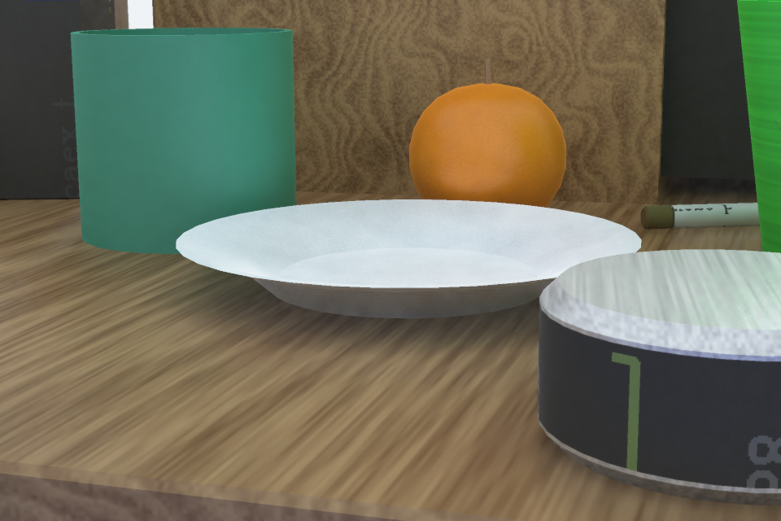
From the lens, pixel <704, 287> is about 28.3 cm away.
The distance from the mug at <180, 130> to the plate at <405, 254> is 9.6 cm.
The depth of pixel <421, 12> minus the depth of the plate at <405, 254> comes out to 13.8 cm.
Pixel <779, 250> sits 45.8 cm from the camera.
